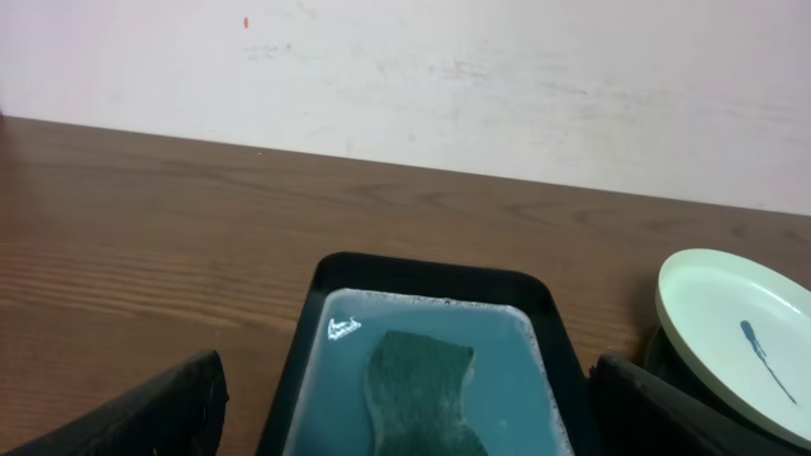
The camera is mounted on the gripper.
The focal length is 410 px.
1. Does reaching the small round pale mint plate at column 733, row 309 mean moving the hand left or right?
right
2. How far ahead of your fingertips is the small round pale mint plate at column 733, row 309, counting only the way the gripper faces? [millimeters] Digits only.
226
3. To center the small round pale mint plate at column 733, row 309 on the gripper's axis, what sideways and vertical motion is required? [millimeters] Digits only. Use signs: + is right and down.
(290, 153)
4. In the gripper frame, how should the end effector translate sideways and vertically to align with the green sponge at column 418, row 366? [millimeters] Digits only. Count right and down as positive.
(7, 129)
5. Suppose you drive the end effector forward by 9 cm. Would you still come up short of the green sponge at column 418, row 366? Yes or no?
Yes.
